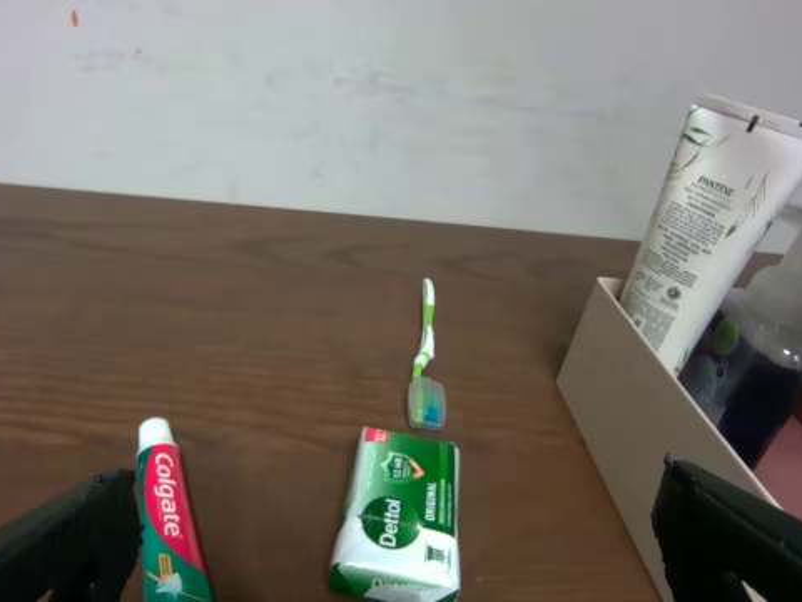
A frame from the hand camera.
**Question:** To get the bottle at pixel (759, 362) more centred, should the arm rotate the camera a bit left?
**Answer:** no

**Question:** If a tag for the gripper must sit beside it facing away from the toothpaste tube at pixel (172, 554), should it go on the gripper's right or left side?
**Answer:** right

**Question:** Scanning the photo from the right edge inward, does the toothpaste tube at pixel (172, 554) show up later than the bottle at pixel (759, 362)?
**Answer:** yes

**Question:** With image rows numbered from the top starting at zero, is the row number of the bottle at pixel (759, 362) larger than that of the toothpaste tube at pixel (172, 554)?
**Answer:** no

